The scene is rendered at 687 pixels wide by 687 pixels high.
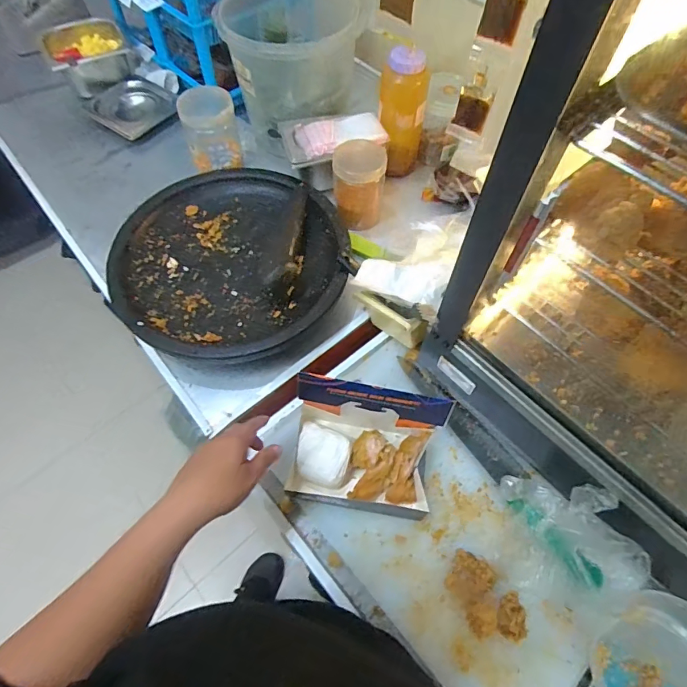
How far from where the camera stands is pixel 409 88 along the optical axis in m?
0.737

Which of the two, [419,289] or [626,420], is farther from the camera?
[419,289]

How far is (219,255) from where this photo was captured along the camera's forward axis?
0.738 m

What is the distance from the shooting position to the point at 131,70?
99.3 cm

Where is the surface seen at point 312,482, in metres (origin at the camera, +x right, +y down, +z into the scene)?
(-0.038, 0.174, 0.564)

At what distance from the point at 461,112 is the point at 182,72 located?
0.837m

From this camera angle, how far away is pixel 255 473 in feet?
1.533

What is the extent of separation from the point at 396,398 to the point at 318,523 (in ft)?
0.663

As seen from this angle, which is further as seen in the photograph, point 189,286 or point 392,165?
point 392,165

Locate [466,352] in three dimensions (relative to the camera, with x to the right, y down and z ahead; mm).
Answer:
(157, 11, 571)

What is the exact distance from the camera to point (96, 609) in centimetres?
37.5

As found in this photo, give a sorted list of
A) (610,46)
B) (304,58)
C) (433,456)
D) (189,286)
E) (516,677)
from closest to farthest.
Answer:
(610,46)
(516,677)
(433,456)
(189,286)
(304,58)

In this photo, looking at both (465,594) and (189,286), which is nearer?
(465,594)

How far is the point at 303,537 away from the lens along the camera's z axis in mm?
572

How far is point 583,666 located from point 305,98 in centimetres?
94.1

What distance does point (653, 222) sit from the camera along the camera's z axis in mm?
406

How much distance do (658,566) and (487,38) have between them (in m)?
0.652

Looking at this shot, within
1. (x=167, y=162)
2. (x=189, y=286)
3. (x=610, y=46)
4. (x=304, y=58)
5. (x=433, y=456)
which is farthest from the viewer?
(x=167, y=162)

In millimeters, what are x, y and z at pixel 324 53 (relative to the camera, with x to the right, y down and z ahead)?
(-35, -527, 796)

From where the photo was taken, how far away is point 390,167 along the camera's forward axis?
0.843 metres

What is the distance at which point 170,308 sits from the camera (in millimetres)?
675

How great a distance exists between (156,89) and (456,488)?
1.023 m

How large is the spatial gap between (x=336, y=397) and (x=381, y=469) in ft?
0.386
